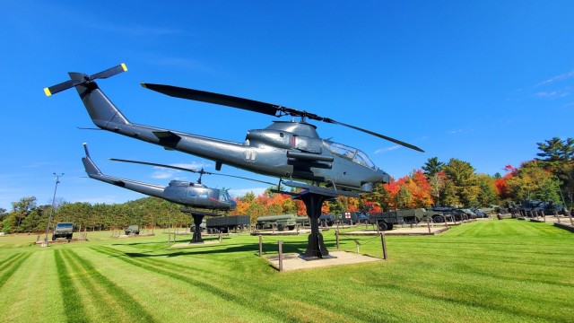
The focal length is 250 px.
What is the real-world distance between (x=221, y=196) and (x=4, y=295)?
716 inches

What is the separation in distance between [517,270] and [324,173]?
755 cm

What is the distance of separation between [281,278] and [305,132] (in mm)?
6884

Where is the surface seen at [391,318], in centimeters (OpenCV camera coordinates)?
(193, 290, 458)

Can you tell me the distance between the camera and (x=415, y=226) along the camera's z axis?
1088 inches

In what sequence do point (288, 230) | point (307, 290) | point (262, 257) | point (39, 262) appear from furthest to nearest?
point (288, 230)
point (39, 262)
point (262, 257)
point (307, 290)

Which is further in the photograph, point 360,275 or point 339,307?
point 360,275

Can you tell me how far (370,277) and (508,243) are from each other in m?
9.88

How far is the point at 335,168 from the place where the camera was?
495 inches

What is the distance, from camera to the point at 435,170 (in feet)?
233

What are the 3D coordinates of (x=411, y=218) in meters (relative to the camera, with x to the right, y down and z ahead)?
(13.75, 6.31, 27.39)

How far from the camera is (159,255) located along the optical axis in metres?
15.1

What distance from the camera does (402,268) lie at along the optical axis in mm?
8328

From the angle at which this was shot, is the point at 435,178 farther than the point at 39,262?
Yes

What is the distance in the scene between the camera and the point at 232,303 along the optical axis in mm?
5742

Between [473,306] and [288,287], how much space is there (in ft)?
13.8

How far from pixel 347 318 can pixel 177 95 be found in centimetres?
862

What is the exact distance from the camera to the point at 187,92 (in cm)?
901

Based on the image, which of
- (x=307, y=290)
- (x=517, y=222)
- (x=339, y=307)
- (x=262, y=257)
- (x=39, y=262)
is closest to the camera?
(x=339, y=307)

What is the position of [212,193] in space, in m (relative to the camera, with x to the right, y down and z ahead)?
(-7.35, 3.13, 24.30)

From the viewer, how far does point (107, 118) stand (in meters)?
12.6

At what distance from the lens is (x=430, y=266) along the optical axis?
8.50m

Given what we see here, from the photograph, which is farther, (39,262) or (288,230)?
(288,230)
